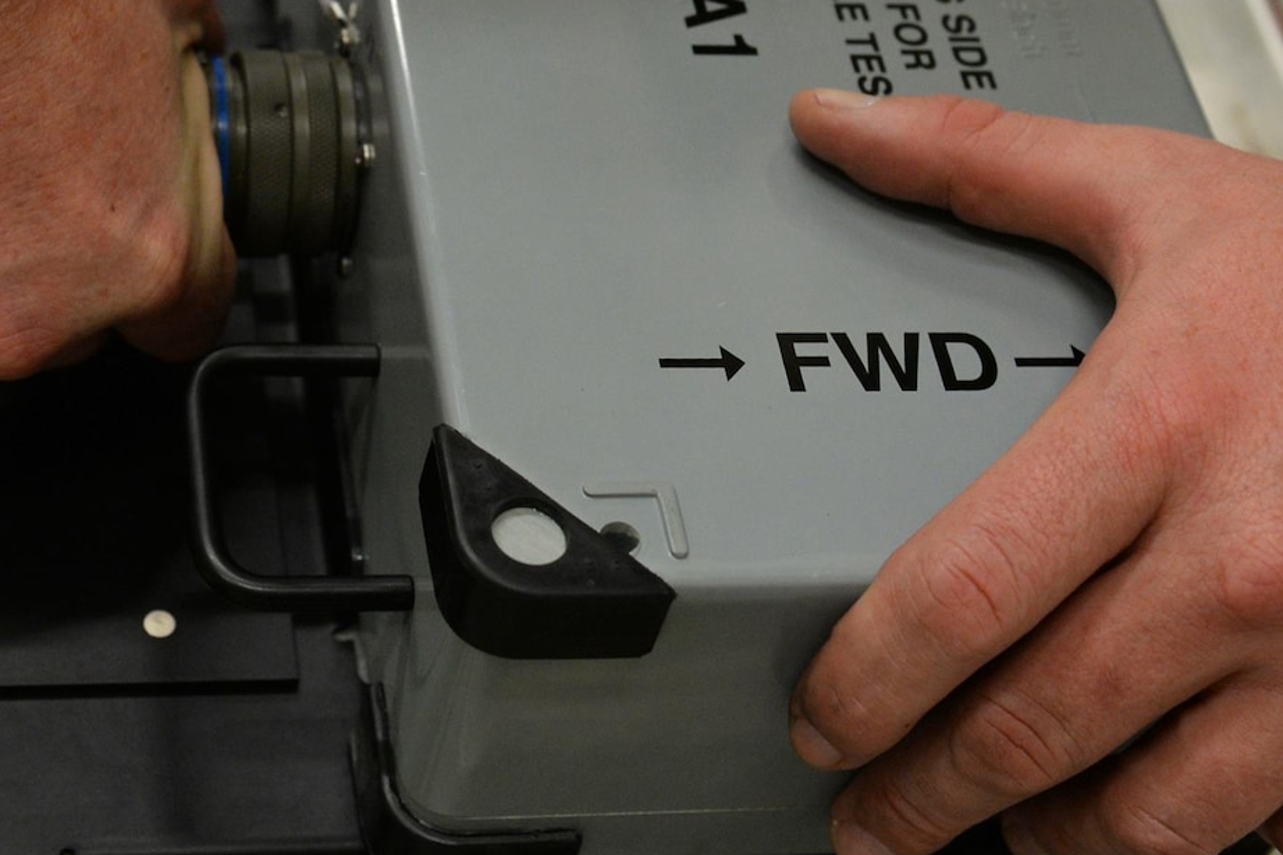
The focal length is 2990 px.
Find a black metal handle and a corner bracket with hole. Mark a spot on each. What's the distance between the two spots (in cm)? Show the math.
Black metal handle: pixel (203, 487), depth: about 59.4 cm
Corner bracket with hole: pixel (535, 584), depth: about 52.9 cm
Gap across the image: about 6.4 cm
Depth gap = 59.4 - 52.9 = 6.5 cm
Straight-line distance = sqrt(gap across the image^2 + depth gap^2) = sqrt(6.4^2 + 6.5^2) = 9.1 cm
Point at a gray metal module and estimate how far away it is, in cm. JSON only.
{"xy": [668, 181], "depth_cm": 59.4}
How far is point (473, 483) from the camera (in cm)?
54.3
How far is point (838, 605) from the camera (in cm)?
55.3
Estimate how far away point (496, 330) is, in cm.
56.5
